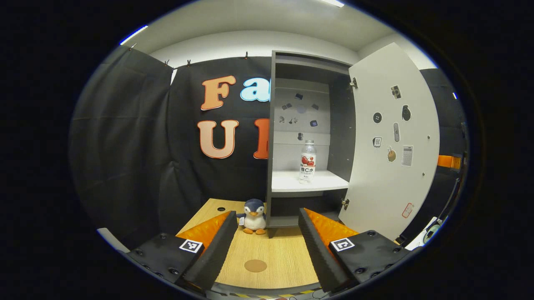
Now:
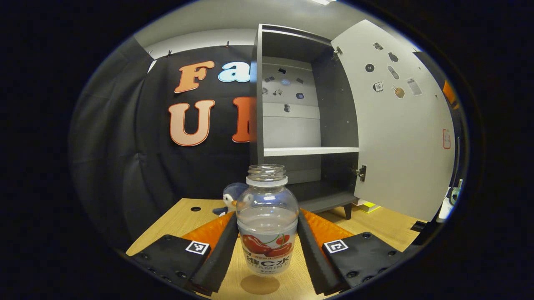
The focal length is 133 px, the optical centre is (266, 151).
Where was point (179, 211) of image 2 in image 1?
[208, 210]
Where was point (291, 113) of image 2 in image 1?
[304, 141]
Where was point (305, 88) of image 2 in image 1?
[319, 115]
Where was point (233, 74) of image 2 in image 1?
[254, 92]
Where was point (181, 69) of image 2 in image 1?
[204, 83]
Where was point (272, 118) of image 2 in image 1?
[285, 145]
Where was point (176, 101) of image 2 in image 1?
[204, 117]
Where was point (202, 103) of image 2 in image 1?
[228, 122]
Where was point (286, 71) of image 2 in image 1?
[303, 97]
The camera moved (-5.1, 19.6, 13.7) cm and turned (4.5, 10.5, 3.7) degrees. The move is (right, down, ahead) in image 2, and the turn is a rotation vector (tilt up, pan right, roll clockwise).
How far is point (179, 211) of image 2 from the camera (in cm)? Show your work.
In image 1: (208, 210)
Lens distortion: too large to triangulate
Depth by eye ≈ 51.4 cm
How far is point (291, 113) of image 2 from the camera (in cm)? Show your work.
In image 1: (304, 141)
Lens distortion: too large to triangulate
Depth by eye ≈ 62.1 cm
